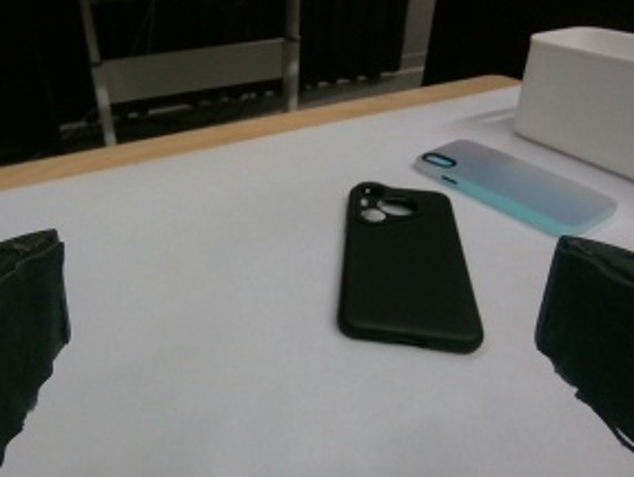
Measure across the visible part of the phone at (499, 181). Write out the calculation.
True size ~ 14.1 cm
Endpoints: (429, 152), (599, 223)
Size in pixels = sqrt((599 - 429)**2 + (223 - 152)**2) = 184 px
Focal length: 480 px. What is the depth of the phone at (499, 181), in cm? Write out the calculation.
Depth = focal length * true size / size in pixels = 480 * 14.1 / 184 = 36.8 cm
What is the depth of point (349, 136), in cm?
49.0
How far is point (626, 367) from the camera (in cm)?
7.3
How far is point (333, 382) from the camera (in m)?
0.237
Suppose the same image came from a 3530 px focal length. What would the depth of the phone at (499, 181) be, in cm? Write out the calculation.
Depth = focal length * true size / size in pixels = 3530 * 14.1 / 184 = 270.5 cm
